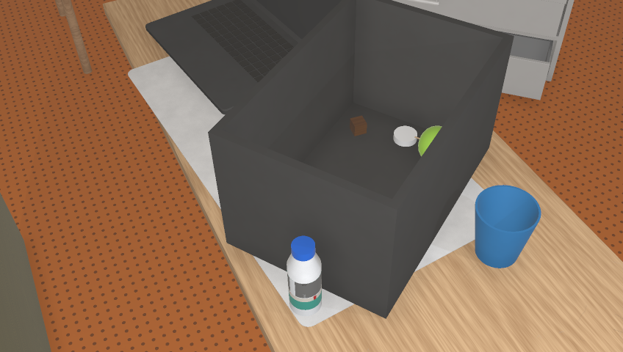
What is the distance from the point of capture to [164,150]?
2067 millimetres

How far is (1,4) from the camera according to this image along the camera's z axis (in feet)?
8.638

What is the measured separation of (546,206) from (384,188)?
24.7 centimetres

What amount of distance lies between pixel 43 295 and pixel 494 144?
1155 mm

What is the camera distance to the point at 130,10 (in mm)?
1472

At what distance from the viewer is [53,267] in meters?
1.779

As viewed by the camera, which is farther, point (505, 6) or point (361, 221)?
point (505, 6)

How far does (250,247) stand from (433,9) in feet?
4.684

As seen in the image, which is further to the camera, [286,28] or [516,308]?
[286,28]

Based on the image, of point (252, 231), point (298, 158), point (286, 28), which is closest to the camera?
point (252, 231)

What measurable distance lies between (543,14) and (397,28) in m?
1.171

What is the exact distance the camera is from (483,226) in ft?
3.090

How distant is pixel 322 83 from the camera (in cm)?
110.1

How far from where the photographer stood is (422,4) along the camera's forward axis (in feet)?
7.232

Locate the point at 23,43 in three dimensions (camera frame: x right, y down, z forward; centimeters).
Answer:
(-100.0, -46.1, 245.7)

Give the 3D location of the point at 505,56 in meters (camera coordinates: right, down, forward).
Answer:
(0.275, -0.170, 1.004)

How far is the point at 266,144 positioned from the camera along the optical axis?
100.5cm

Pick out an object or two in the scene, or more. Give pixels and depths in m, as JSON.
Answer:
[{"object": "cap", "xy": [405, 136], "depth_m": 1.166}, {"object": "laptop", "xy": [235, 41], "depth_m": 1.365}]
